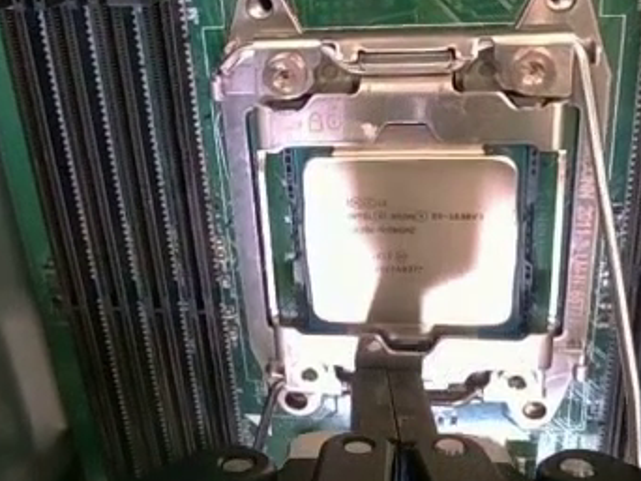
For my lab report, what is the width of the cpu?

1.7 inches wide.

